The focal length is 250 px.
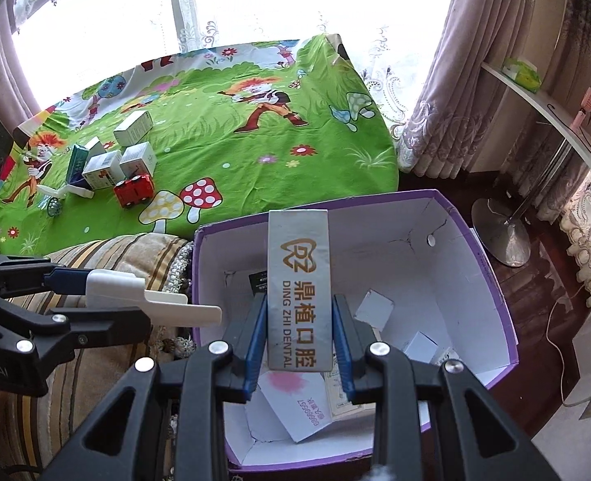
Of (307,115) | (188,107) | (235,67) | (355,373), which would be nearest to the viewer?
(355,373)

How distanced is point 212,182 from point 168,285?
0.512 feet

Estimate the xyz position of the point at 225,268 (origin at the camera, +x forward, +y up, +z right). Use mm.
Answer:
(324, -37, -93)

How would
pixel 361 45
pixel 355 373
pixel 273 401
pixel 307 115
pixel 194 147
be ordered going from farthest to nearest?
pixel 361 45 → pixel 307 115 → pixel 194 147 → pixel 273 401 → pixel 355 373

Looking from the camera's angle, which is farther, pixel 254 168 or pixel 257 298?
pixel 254 168

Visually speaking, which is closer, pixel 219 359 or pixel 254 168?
pixel 219 359

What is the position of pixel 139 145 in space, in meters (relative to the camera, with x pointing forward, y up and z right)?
(0.298, 0.136, -0.229)

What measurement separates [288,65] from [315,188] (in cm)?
44.6

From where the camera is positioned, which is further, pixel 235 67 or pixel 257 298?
pixel 235 67

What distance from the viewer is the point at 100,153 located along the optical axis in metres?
0.349

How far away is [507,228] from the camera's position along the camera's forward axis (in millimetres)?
949

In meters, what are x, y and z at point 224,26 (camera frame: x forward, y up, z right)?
(0.531, 0.637, -0.219)

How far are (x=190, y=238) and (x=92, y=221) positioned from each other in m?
0.176

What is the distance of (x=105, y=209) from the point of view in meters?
0.286

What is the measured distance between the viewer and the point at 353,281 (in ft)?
1.107

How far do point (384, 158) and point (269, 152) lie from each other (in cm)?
16.1

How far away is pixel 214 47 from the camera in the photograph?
0.559m

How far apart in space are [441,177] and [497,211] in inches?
15.90

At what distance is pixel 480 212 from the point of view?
3.382 ft

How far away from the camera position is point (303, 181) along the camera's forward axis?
0.981 ft

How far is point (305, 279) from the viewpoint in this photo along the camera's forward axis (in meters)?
0.116

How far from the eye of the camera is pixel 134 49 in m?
0.522

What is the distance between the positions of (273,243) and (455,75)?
3.037 ft
